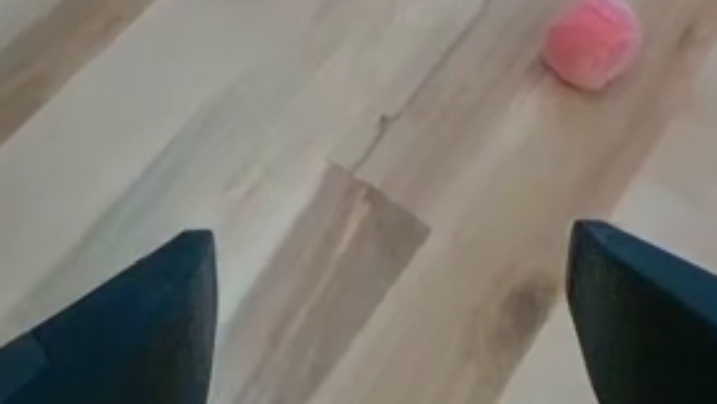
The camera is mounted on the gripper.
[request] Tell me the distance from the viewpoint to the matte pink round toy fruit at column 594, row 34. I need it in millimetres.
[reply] around 279 mm
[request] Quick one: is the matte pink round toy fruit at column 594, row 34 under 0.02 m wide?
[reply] no
